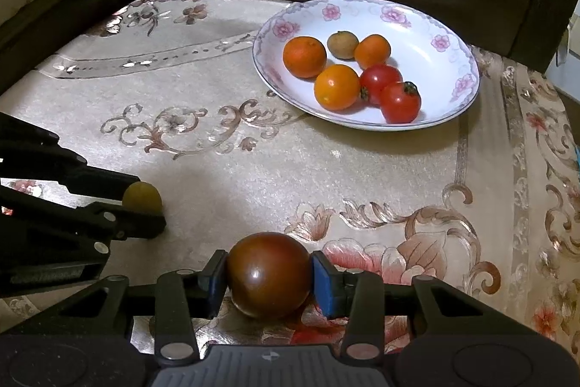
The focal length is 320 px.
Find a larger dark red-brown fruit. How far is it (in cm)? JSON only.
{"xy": [269, 266], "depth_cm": 12.0}
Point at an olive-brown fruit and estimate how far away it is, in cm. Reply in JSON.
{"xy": [343, 42], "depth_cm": 24.2}
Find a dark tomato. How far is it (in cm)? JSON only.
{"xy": [400, 100], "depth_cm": 18.4}
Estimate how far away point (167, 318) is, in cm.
6.8
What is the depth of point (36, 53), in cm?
29.0
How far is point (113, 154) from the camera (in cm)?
22.8
